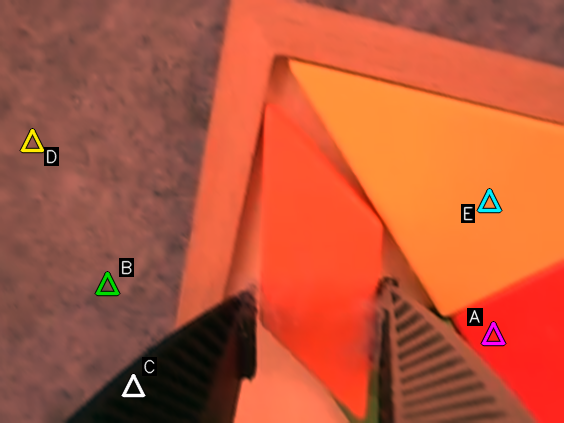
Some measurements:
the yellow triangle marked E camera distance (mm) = 116
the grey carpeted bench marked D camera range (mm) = 123
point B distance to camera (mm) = 138
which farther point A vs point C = point A
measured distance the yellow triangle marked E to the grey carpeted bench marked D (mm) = 99
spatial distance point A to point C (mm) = 84
